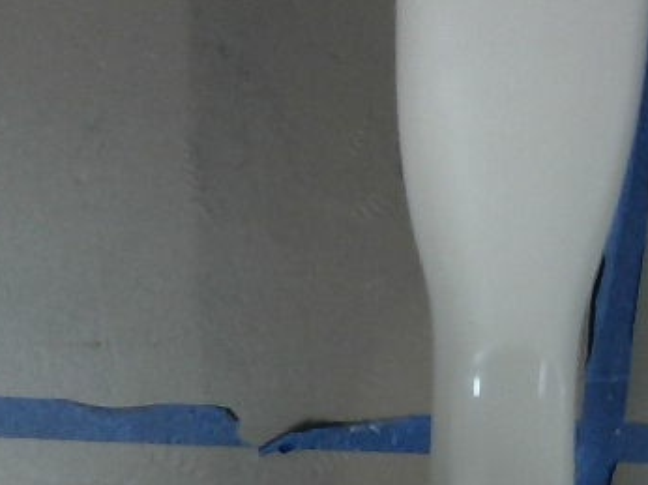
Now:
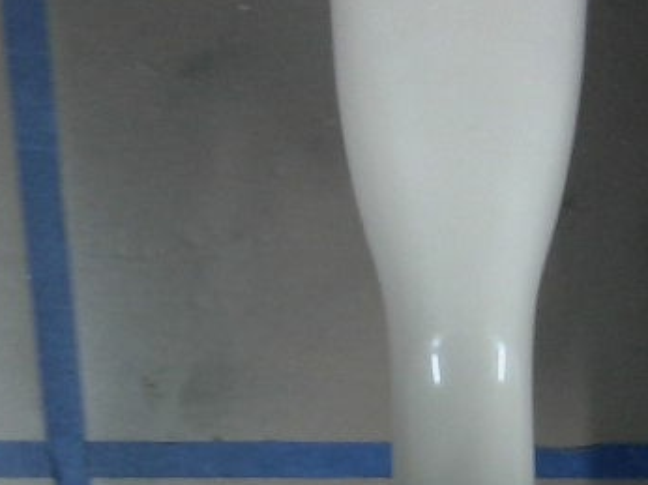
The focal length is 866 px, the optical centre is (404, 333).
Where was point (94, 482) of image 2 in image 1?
out of view
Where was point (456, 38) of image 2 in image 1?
out of view
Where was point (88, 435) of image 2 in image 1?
out of view
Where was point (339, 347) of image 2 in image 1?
out of view
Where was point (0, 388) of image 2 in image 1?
out of view
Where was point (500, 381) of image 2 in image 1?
moved
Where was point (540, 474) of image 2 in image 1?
[96, 436]
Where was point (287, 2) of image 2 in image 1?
out of view
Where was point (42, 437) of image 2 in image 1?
out of view
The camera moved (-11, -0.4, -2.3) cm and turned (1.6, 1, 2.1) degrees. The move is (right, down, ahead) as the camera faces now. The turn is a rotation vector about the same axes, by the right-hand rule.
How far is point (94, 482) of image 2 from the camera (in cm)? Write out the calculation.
In image 1: out of view, so can't triangulate
Depth by eye: about 22.0 cm
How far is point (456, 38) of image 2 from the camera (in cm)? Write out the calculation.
In image 1: out of view, so can't triangulate
Depth by eye: about 12.6 cm
